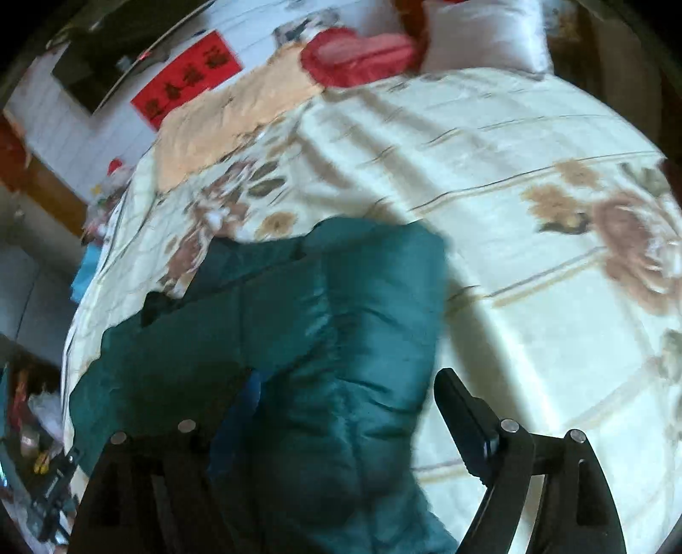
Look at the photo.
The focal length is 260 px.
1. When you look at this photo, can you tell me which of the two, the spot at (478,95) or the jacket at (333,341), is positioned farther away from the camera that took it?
the spot at (478,95)
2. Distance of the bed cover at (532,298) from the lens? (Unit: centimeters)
The depth is 13.7 cm.
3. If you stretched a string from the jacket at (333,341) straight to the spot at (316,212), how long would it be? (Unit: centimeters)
Straight line: 16.6 cm.
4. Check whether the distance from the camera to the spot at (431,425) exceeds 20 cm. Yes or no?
no
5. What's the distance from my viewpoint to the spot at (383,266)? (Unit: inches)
Roughly 4.8 in from the viewpoint.
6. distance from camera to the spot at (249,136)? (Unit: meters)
It's roughly 0.625 m from the lens.
